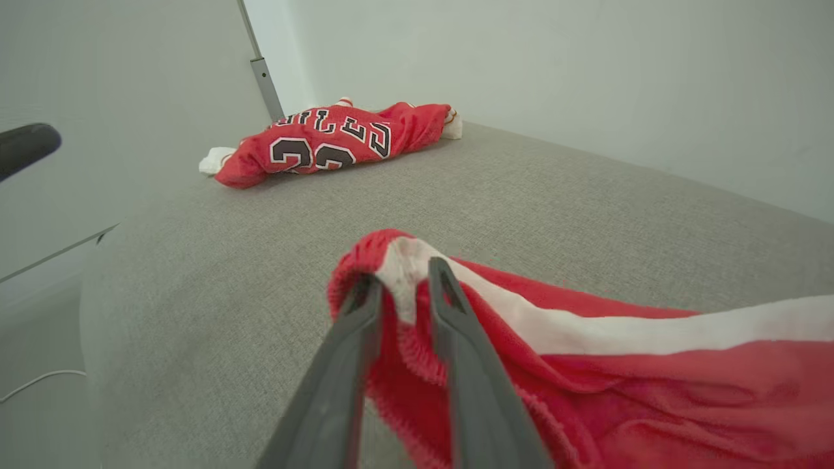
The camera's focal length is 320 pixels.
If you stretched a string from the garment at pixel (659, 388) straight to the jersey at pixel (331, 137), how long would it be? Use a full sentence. The straight-line distance between the garment at pixel (659, 388) and the jersey at pixel (331, 137) is 0.311 meters.
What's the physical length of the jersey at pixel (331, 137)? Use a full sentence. End to end, the jersey at pixel (331, 137) spans about 0.226 meters.
